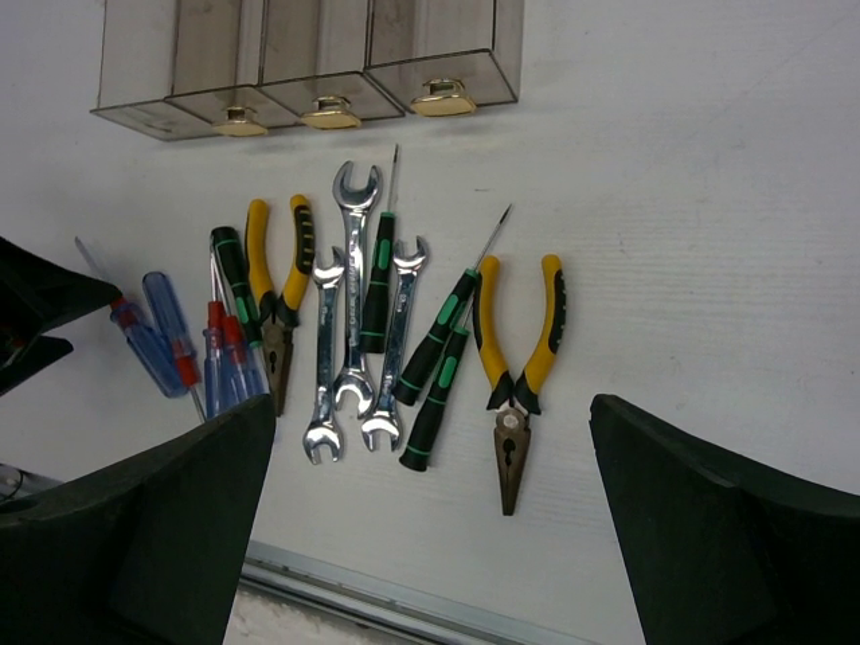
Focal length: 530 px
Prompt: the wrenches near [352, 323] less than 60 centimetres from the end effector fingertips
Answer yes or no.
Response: yes

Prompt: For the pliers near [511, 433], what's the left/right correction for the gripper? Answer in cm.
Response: 5 centimetres right

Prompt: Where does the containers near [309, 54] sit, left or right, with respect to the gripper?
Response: left

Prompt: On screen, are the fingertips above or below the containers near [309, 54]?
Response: below

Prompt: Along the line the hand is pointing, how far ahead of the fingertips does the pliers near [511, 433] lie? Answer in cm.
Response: about 9 centimetres

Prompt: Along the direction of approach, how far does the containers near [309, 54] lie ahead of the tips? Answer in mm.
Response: about 271 millimetres

